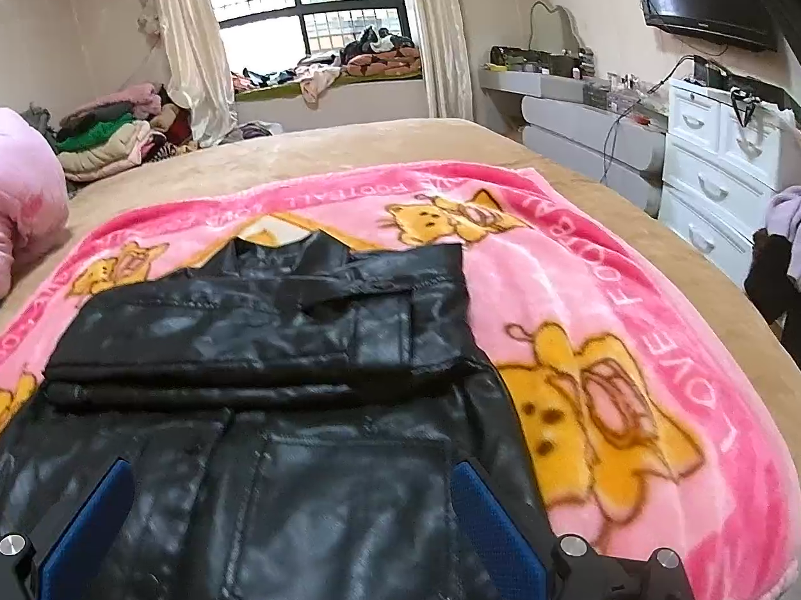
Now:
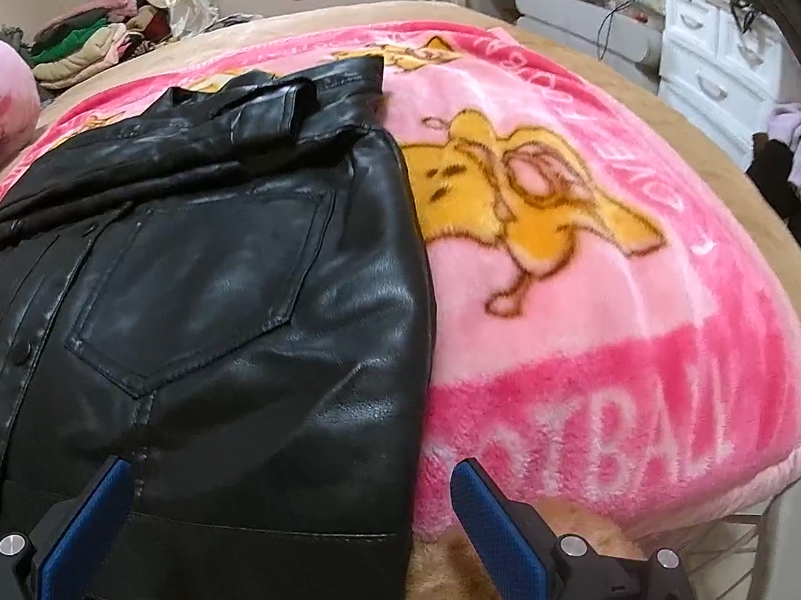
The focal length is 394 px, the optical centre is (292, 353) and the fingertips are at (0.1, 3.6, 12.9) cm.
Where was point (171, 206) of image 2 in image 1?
[285, 433]
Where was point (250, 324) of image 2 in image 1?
out of view
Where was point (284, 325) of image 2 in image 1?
out of view
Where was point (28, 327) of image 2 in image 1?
[151, 559]
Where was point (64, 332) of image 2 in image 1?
[210, 583]
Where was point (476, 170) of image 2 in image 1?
[570, 414]
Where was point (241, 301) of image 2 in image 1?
[406, 577]
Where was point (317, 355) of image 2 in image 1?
out of view
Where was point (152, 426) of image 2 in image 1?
out of view
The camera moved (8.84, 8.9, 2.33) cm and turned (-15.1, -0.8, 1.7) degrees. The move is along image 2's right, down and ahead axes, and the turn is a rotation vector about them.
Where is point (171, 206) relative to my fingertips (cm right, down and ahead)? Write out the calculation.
In image 1: (285, 433)
Lens distortion: too large to triangulate
Depth by eye ≈ 26.2 cm
Right of the camera ≈ -8.8 cm
Down from the camera ≈ -10.6 cm
Offset = (right, down, depth) - fingertips = (-8.8, -10.6, 26.2) - (0.1, 3.6, 12.9) = (-8.9, -14.2, 13.3) cm
Would the fingertips close on that exact spot? no
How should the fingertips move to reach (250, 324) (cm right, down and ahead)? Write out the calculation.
In image 1: out of view, so can't triangulate
Depth by eye ≈ 16.2 cm
Right of the camera = (x - centre x) · depth / focal length = (250 - 292) · 16.2 / 394 = -1.7 cm
Down from the camera = (y - centre y) · depth / focal length = (324 - 353) · 16.2 / 394 = -1.2 cm
Offset = (right, down, depth) - fingertips = (-1.7, -1.2, 16.2) - (0.1, 3.6, 12.9) = (-1.8, -4.8, 3.3) cm
Would the fingertips close on that exact spot? no
